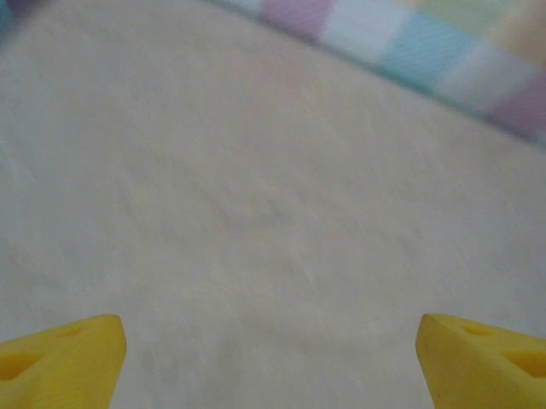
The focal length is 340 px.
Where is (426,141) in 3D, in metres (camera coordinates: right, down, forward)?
(0.198, -0.081, 0.417)

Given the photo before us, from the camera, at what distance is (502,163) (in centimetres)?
43.5

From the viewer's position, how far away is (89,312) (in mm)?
266

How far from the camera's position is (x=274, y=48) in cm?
41.6

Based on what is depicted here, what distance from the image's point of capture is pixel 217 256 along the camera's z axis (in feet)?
1.00

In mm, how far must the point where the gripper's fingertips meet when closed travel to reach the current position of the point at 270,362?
215

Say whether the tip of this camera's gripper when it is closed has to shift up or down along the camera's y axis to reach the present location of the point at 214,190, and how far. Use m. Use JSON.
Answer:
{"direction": "up", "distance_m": 0.050}

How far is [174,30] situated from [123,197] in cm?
21.7

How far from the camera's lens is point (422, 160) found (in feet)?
1.33

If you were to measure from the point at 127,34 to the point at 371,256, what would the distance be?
0.36m

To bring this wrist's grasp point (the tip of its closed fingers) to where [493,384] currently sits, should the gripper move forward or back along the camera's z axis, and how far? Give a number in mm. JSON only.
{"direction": "back", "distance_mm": 29}

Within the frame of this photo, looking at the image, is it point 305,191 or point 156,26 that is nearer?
point 305,191

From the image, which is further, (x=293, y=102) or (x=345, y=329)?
(x=293, y=102)

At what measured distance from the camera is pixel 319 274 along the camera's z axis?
322 millimetres

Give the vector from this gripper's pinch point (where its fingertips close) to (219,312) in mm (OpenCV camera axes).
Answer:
(-43, 57, 196)

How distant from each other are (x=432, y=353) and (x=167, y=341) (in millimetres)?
235

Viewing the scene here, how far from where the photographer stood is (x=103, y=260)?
0.28 meters

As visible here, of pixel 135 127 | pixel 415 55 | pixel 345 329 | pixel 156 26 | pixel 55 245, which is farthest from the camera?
pixel 415 55

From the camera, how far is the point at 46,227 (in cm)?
28.2

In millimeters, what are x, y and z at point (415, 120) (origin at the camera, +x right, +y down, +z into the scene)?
(189, -109, 427)

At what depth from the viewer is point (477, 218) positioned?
392 mm

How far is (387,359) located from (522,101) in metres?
0.38

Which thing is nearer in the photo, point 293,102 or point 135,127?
point 135,127

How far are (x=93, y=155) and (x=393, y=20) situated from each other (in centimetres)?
36.9

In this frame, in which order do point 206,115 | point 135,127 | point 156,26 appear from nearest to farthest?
point 135,127 → point 206,115 → point 156,26

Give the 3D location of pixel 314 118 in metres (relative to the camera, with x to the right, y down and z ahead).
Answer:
(0.054, -0.102, 0.390)
